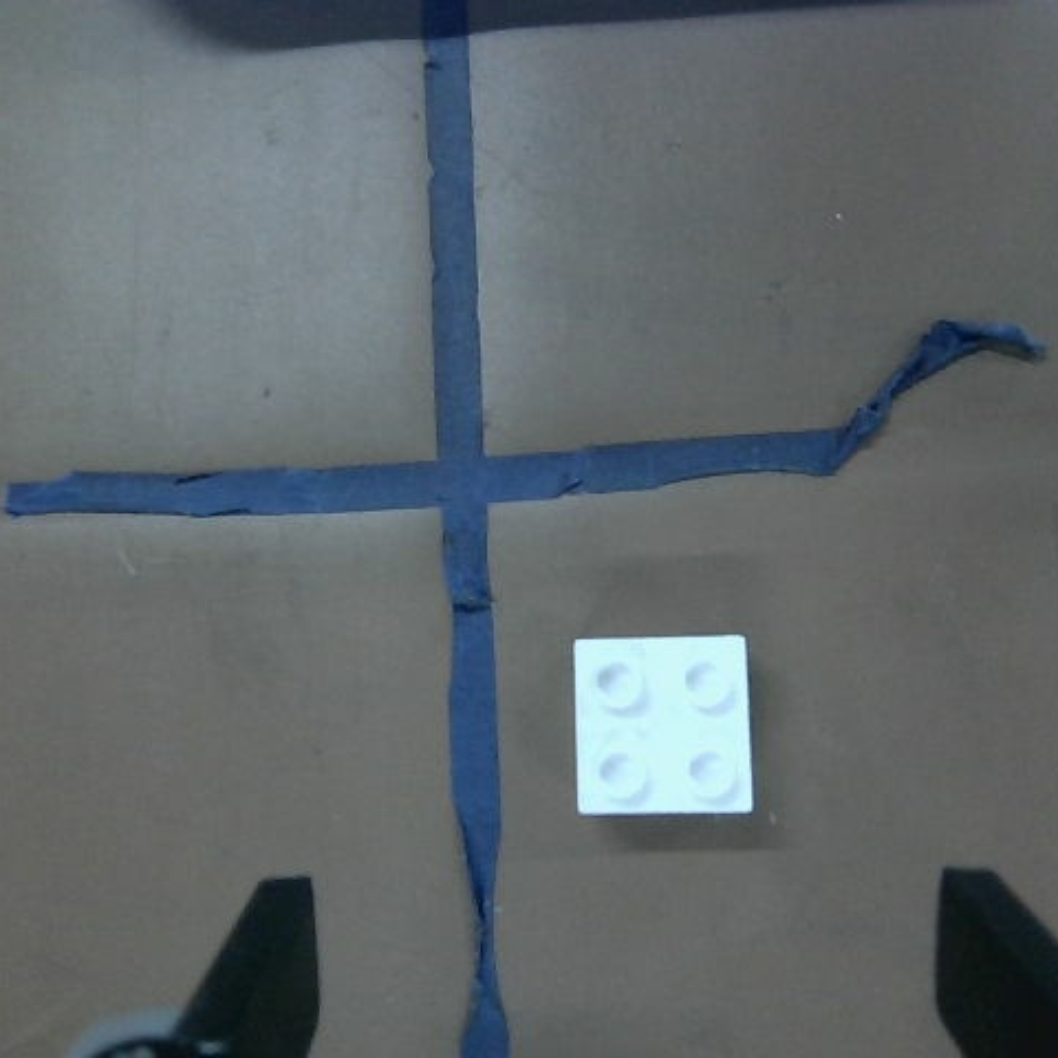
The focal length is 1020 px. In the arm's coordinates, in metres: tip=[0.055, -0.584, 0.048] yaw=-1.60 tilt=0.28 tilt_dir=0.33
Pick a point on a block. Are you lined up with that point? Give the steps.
Block: at (660, 704)
Going straight down, the gripper lands at: (629, 859)
Error right in the image ~ 0.007 m
Error up in the image ~ 0.030 m
Image right, in the arm's axes = (cos(yaw), sin(yaw)) = (cos(-1.60), sin(-1.60)) = (-0.029, -1.000)
Image up, in the arm's axes = (-sin(yaw), cos(yaw)) = (1.000, -0.029)
Move = error right * image right + error up * image up = 0.007 * (-0.029, -1.000) + 0.030 * (1.000, -0.029) = (0.030, -0.008) m
Goal = tip + move = (0.055, -0.584) + (0.030, -0.008) = (0.085, -0.592) m
Distance to move = sqrt(0.030**2 + (-0.008)**2) = 0.031 m
Lined up (within 0.02 m)? 0.031 >= 0.02, so no
